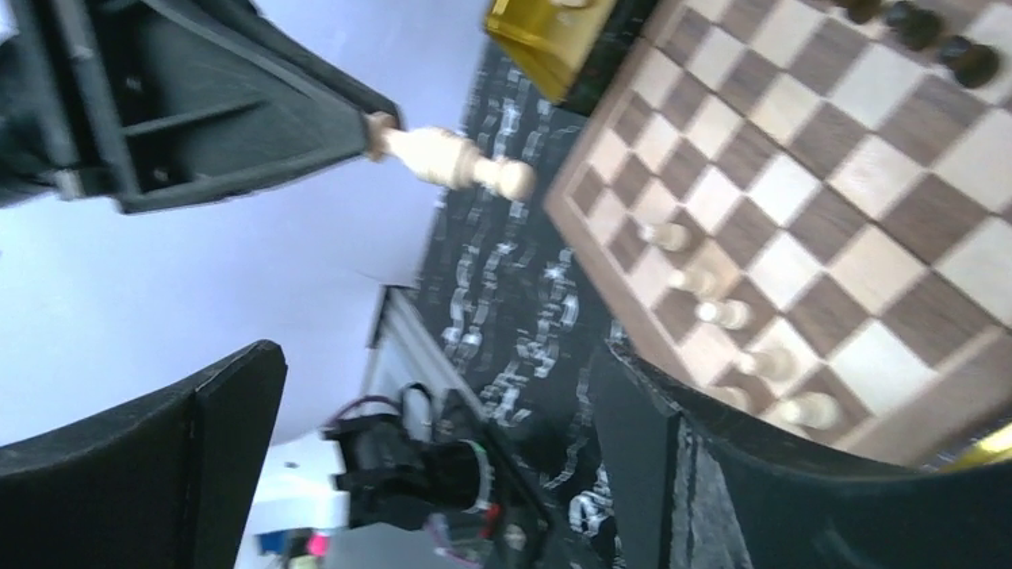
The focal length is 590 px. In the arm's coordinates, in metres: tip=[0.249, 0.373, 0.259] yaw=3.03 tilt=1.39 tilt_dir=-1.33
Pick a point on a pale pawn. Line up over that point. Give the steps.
Pale pawn: at (440, 156)
Where the gripper would land: (886, 393)
Error right in the image ≈ 0.000 m
Error up in the image ≈ 0.058 m
Image right, in the arm's axes = (cos(yaw), sin(yaw)) = (cos(3.03), sin(3.03)) = (-0.994, 0.111)
Image up, in the arm's axes = (-sin(yaw), cos(yaw)) = (-0.111, -0.994)
Move = error right × image right + error up × image up = 0.000 × (-0.994, 0.111) + 0.058 × (-0.111, -0.994) = (-0.006, -0.058) m
Target = tip + move = (0.249, 0.373) + (-0.006, -0.058) = (0.243, 0.315) m
Distance to move = √((-0.006)² + (-0.058)²) = 0.058 m
Lined up to begin with (within 0.02 m)? 0.058 ≥ 0.02, so no
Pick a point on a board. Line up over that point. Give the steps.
Board: at (790, 137)
Where the gripper would land: (886, 393)
Error right in the image ≈ -0.015 m
Error up in the image ≈ 0.130 m
Image right, in the arm's axes = (cos(yaw), sin(yaw)) = (cos(3.03), sin(3.03)) = (-0.994, 0.111)
Image up, in the arm's axes = (-sin(yaw), cos(yaw)) = (-0.111, -0.994)
Move = error right × image right + error up × image up = -0.015 × (-0.994, 0.111) + 0.130 × (-0.111, -0.994) = (0.000, -0.131) m
Target = tip + move = (0.249, 0.373) + (0.000, -0.131) = (0.249, 0.242) m
Distance to move = √(0.000² + (-0.131)²) = 0.131 m
Lined up to begin with (within 0.02 m)? 0.131 ≥ 0.02, so no
